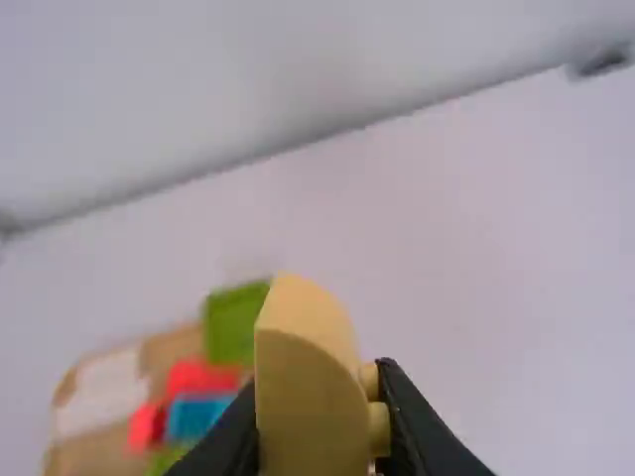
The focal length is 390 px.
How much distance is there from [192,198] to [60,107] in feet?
0.522

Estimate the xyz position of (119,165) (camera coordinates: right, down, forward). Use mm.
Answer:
(-244, -91, 454)

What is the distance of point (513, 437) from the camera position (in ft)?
0.922

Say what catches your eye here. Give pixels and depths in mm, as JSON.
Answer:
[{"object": "green block", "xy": [233, 325], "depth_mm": 332}, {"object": "pale yellow block", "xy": [313, 398], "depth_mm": 69}]

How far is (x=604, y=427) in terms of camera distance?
27.2 centimetres

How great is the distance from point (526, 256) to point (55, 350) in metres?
0.485

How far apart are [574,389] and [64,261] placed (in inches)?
21.54

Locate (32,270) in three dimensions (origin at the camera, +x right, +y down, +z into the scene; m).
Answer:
(-0.366, 0.035, 0.477)

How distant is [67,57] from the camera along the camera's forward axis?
34.2 centimetres

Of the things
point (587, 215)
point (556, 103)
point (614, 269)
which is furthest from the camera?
point (556, 103)

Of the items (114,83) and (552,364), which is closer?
(552,364)

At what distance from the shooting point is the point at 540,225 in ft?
1.161

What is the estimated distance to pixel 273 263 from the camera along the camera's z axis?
40.0 centimetres

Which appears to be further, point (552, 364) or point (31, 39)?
point (31, 39)

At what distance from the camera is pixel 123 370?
36.3 cm

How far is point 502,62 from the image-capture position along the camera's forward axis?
438mm

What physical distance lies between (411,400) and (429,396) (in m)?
0.263

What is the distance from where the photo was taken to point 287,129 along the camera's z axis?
461 millimetres
